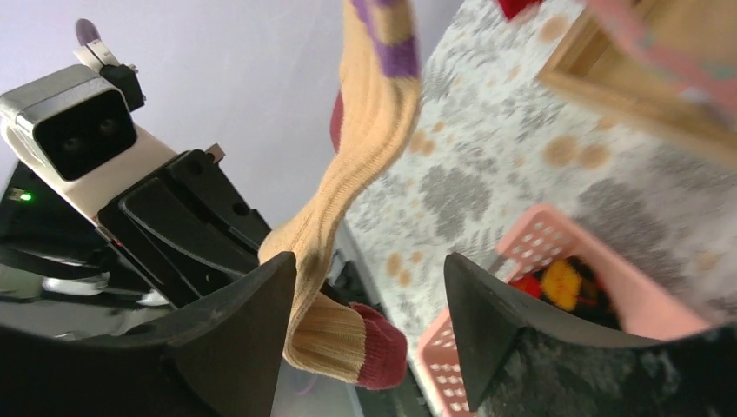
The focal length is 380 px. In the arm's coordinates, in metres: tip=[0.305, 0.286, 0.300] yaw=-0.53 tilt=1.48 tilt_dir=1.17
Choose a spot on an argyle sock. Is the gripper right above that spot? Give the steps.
Argyle sock: pixel (344, 345)
Going straight down, the gripper lands at: (370, 258)
Offset right in the image ≈ -0.039 m
Offset up in the image ≈ -0.025 m
Image right, in the arm's axes = (cos(yaw), sin(yaw)) = (cos(-0.53), sin(-0.53)) = (0.863, -0.506)
Image up, in the arm's axes = (-sin(yaw), cos(yaw)) = (0.506, 0.863)
Move = offset right · image right + offset up · image up = -0.039 · (0.863, -0.506) + (-0.025) · (0.506, 0.863) = (-0.046, -0.002) m
New position = tip + move = (0.305, 0.286) + (-0.046, -0.002) = (0.259, 0.284) m
Distance to move = √((-0.046)² + (-0.002)²) = 0.046 m
Lined up (within 0.02 m)? 0.046 ≥ 0.02, so no
